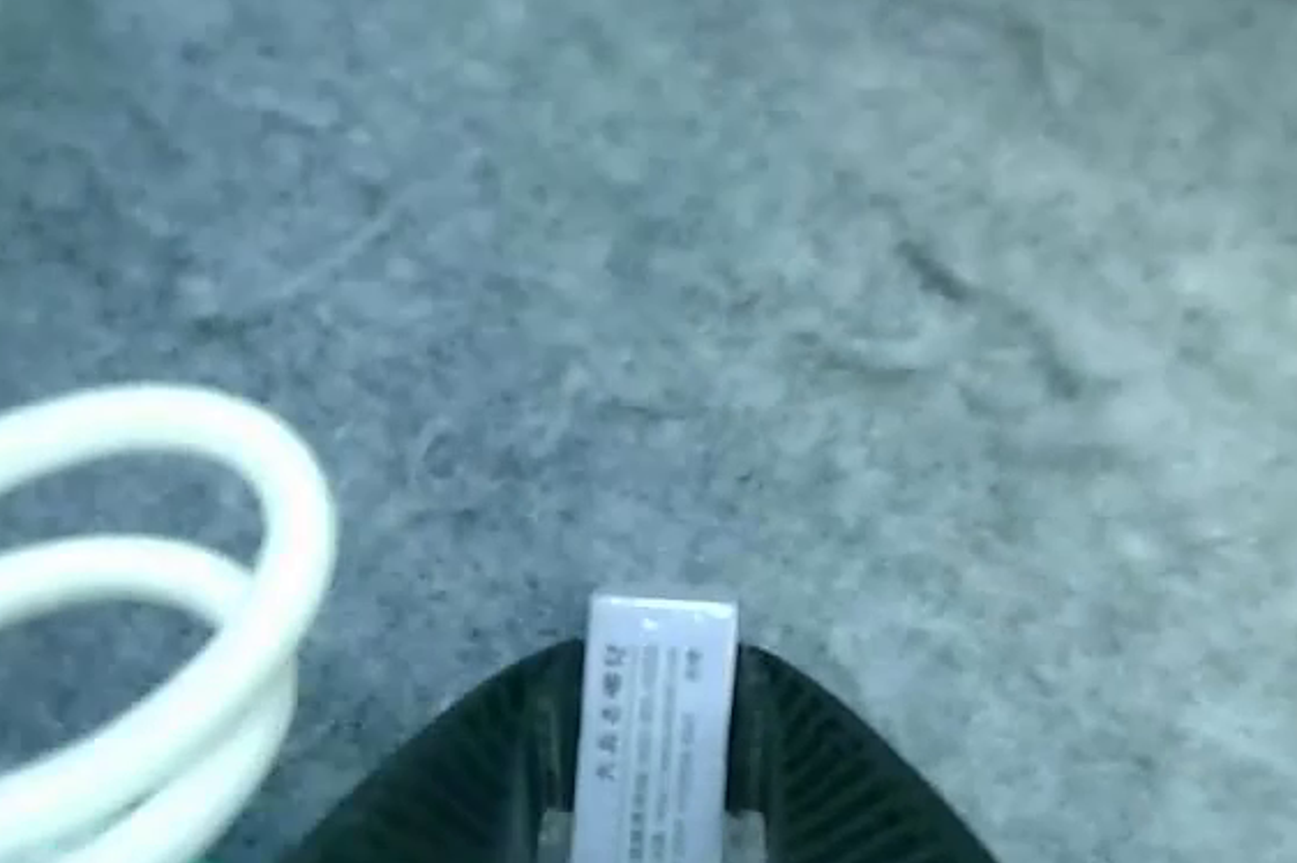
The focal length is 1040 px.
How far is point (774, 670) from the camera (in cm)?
12.4
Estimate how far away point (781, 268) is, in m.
0.13
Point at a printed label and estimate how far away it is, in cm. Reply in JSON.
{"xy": [651, 829], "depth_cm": 11.8}
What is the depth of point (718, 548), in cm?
13.4
